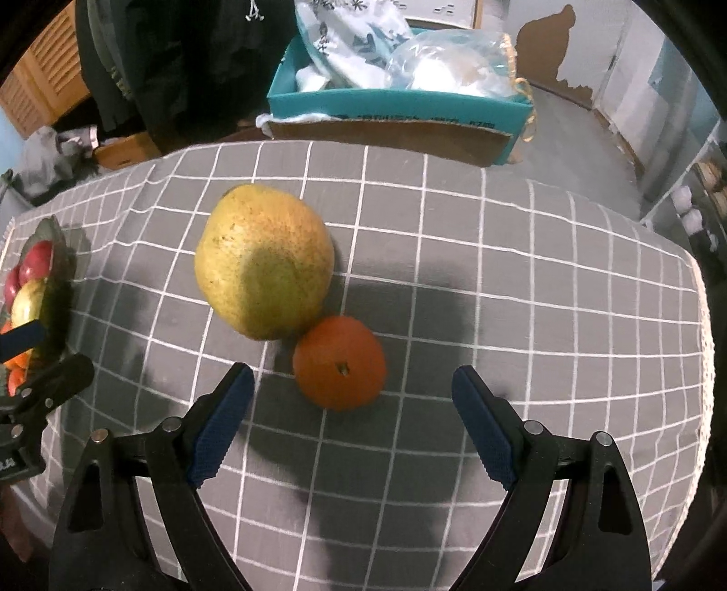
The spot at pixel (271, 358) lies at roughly 15.3 cm from the camera.
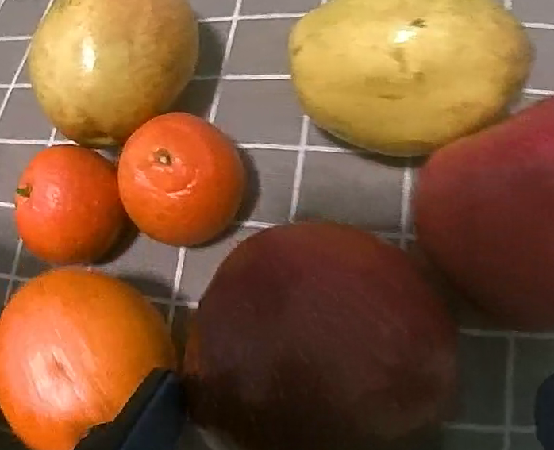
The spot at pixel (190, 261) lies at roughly 18.2 cm from the camera.
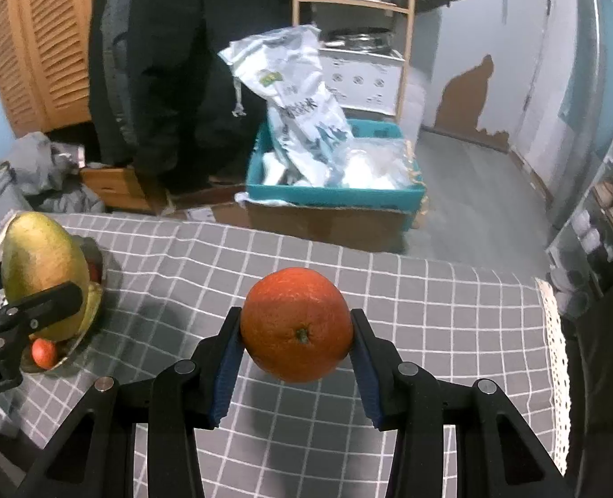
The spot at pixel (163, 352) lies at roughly 27.3 cm from the camera.
